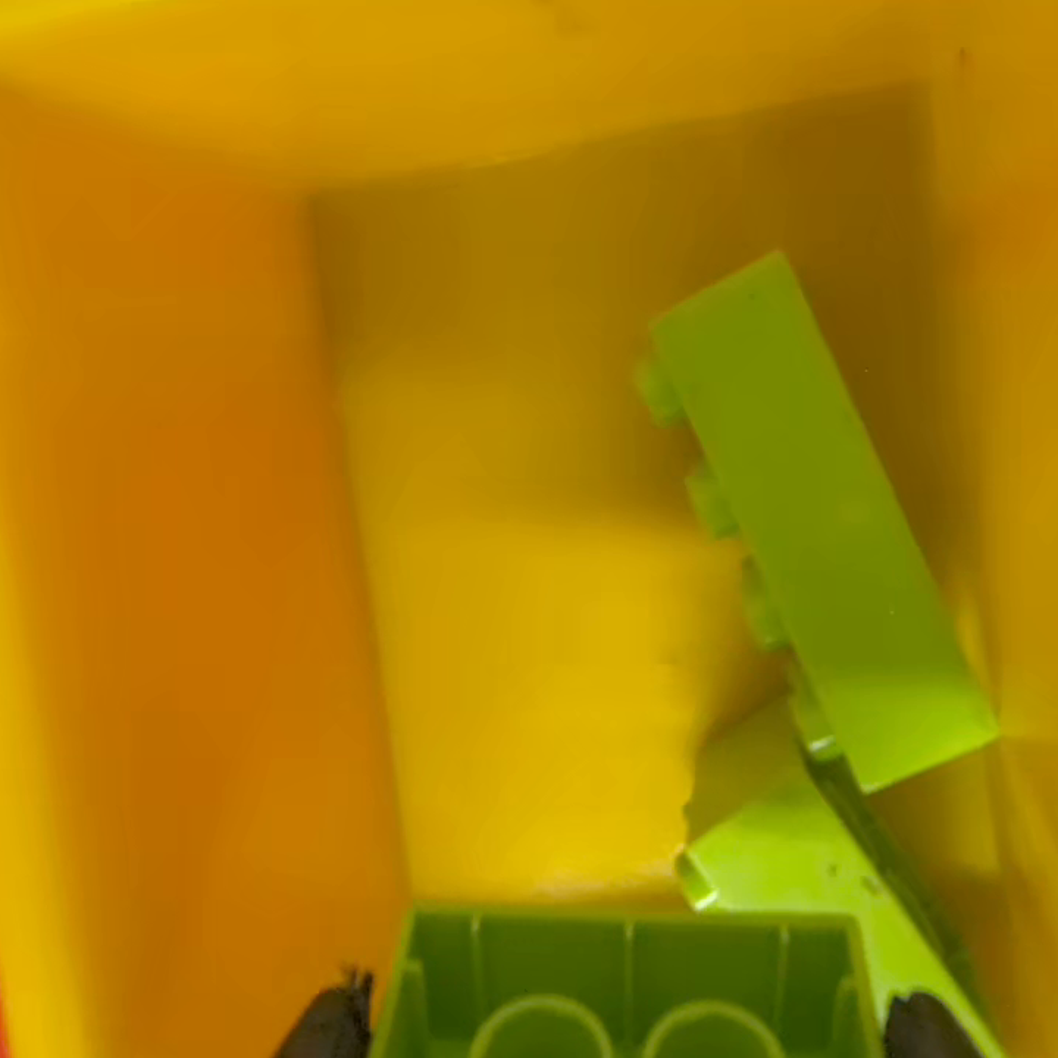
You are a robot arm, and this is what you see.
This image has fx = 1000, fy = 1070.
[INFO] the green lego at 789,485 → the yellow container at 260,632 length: 7 centimeters
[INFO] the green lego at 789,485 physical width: 2 centimeters
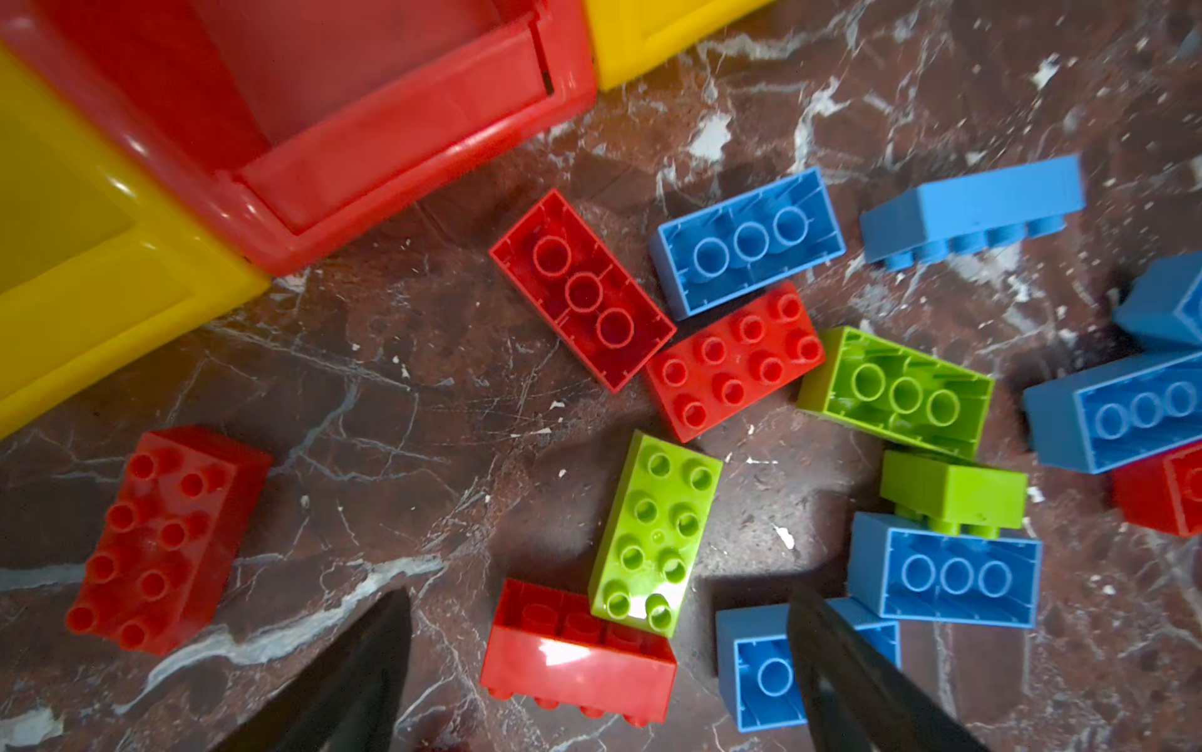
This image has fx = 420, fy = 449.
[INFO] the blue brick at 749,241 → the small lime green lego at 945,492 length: 11 centimeters
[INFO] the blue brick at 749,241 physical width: 3 centimeters
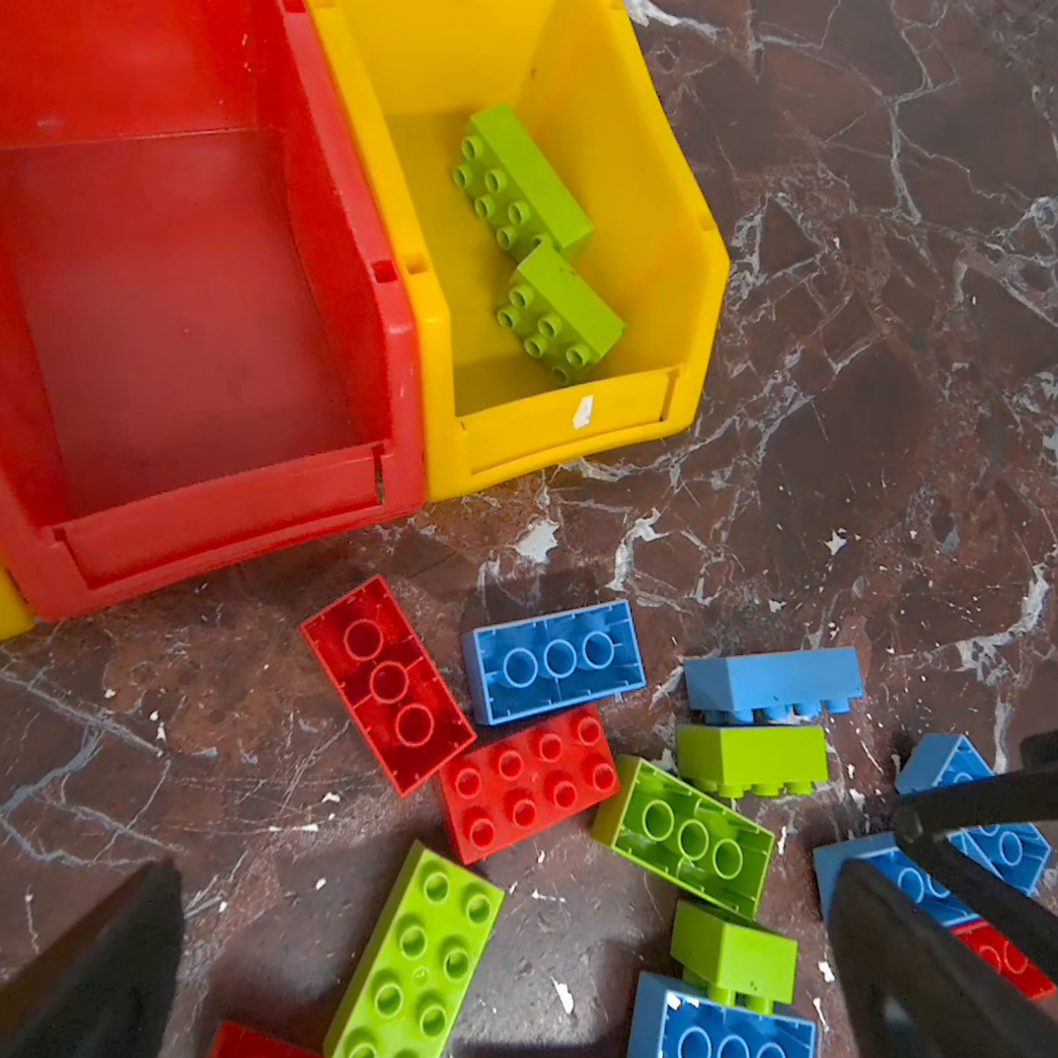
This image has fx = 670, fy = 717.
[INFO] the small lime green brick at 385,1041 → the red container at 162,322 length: 24 centimeters
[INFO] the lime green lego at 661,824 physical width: 3 centimeters
